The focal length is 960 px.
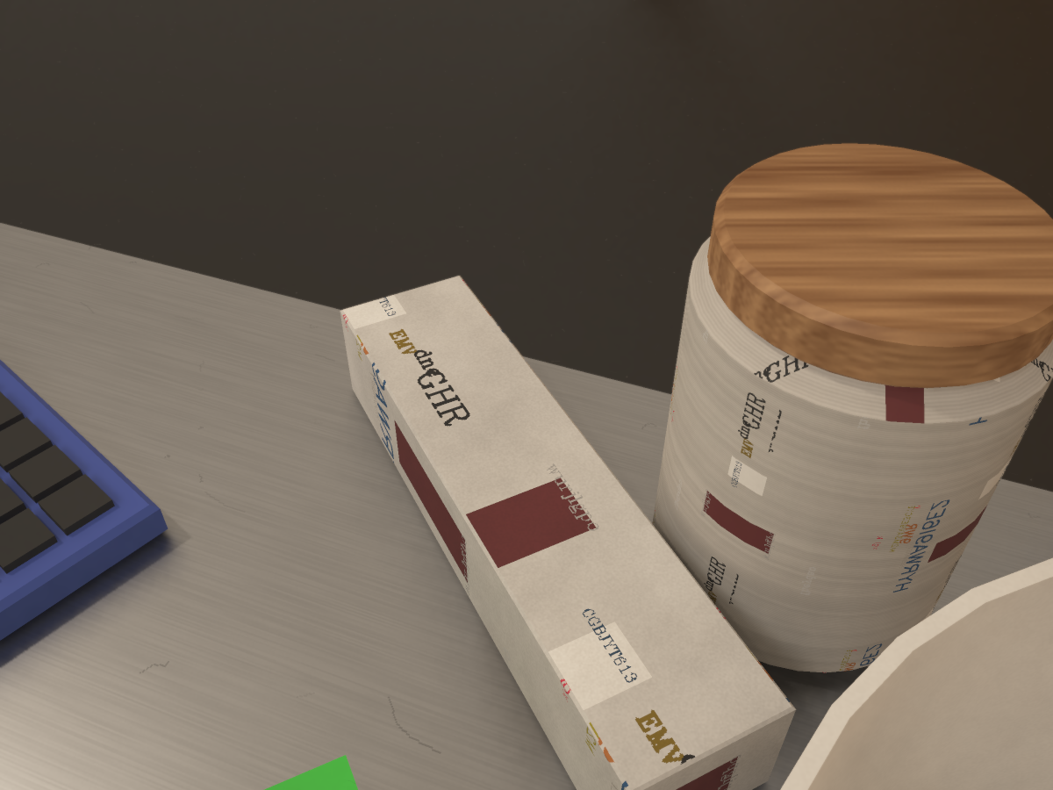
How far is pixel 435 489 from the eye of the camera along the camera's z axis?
0.287 m

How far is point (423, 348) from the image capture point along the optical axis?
319 millimetres

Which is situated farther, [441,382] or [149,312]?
[149,312]

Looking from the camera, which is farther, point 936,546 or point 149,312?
point 149,312

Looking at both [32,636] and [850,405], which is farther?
[32,636]

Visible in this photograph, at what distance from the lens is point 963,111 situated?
2.422m

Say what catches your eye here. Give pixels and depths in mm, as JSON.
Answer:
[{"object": "jar", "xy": [850, 391], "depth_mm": 204}]

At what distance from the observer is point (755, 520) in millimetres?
237

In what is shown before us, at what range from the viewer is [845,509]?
0.222 m

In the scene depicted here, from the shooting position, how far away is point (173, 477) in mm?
328

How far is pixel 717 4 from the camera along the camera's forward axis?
2.912 meters

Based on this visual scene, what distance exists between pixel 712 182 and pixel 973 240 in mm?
2025

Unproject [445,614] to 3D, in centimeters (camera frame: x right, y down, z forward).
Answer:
(-2.4, 6.6, 28.9)

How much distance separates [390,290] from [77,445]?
1.567 meters

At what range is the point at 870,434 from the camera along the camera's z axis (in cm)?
20.5

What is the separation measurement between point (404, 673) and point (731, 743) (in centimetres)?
9.8

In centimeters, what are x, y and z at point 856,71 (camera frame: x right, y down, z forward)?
(88.4, -86.7, 258.3)
